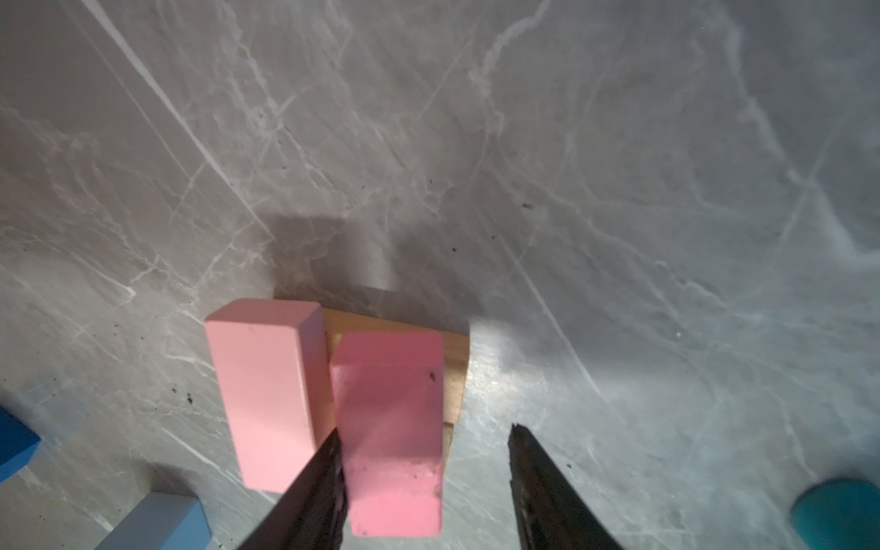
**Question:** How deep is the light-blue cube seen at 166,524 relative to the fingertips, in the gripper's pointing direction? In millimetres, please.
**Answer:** Close to 20 mm.

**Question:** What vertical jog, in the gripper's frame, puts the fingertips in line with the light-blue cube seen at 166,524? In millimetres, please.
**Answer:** Move 83 mm down.

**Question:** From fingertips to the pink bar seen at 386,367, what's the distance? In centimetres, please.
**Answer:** That's about 3.3 cm.

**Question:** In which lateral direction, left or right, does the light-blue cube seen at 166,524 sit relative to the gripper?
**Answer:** Left, judging by the image.

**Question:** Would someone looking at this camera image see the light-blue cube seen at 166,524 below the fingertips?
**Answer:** Yes.

